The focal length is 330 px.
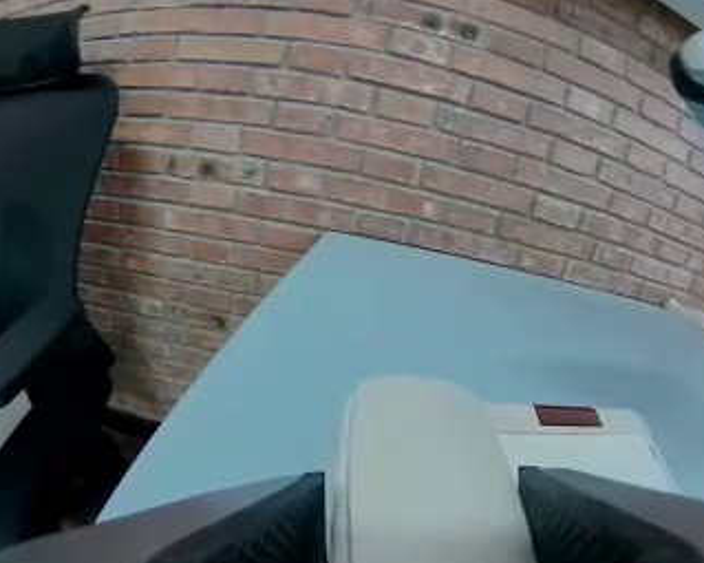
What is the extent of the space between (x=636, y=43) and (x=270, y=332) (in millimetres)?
882

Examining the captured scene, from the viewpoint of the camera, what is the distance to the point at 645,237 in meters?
0.601

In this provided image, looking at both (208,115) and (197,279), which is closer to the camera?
(208,115)

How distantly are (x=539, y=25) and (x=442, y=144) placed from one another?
0.319m

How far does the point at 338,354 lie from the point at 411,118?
1.649 ft

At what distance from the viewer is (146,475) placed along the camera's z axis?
0.540 ft

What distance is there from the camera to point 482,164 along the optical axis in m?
0.615

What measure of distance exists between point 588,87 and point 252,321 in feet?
2.443

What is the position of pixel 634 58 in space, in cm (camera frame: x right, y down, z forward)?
(56.4, -50.1, 48.2)

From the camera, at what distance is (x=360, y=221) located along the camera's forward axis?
2.251 ft

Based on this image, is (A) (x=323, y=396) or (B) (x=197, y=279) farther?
(B) (x=197, y=279)

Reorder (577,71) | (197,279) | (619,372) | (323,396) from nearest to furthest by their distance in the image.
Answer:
1. (323,396)
2. (619,372)
3. (577,71)
4. (197,279)

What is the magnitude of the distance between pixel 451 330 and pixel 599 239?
526mm

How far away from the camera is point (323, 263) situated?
521mm

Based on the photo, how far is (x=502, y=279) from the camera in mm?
592

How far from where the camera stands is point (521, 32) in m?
0.517

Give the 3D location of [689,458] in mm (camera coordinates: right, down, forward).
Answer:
(307, 163, 184)

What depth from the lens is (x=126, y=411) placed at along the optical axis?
963 mm

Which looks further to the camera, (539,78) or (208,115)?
(208,115)

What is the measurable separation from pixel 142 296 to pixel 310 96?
0.618m

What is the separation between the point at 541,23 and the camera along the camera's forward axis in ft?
1.649

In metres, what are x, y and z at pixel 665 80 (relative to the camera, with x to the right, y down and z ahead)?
(0.656, -0.475, 0.479)

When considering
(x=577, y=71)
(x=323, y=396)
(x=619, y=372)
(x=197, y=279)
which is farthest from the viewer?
(x=197, y=279)
